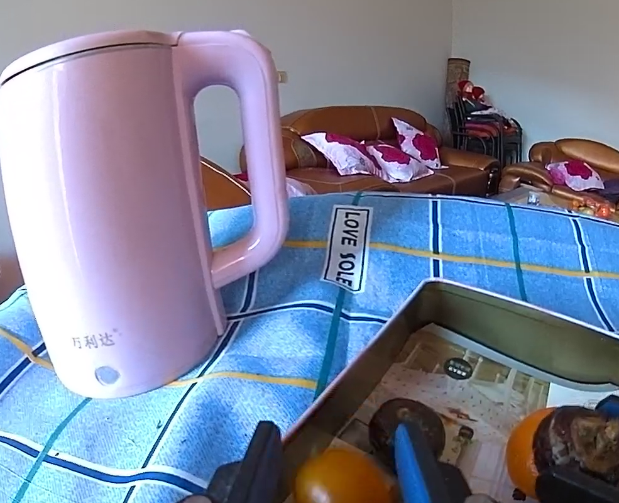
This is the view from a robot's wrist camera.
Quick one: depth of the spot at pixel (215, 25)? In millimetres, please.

Maybe 2069 mm.

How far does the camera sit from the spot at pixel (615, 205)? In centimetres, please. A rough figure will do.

Close to 240 cm.

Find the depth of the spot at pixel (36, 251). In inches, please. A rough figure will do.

Close to 7 in.

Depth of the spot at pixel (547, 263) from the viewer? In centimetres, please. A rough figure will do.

Depth: 31 cm.

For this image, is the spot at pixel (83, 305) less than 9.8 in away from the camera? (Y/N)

Y.

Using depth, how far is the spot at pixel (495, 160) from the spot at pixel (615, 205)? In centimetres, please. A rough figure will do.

Approximately 116 cm.

